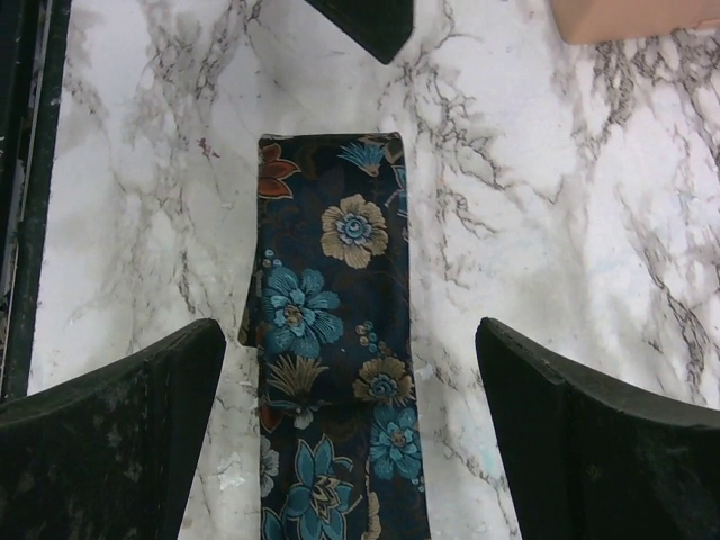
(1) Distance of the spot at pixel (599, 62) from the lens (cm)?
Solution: Maybe 24.6cm.
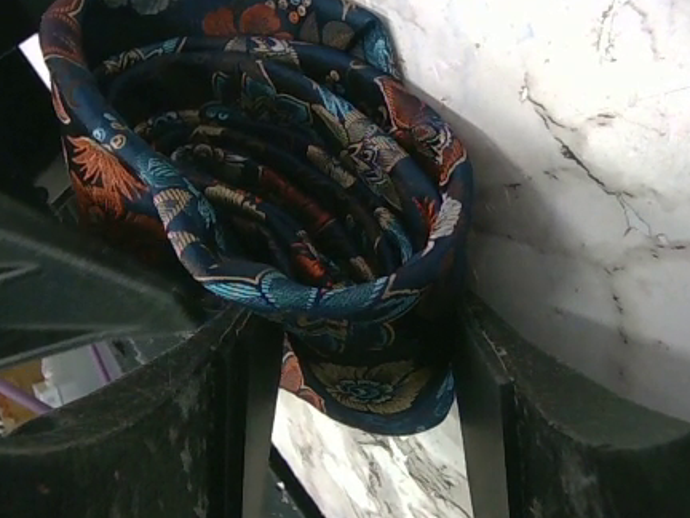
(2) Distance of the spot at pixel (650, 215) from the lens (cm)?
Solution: Maybe 10.4cm.
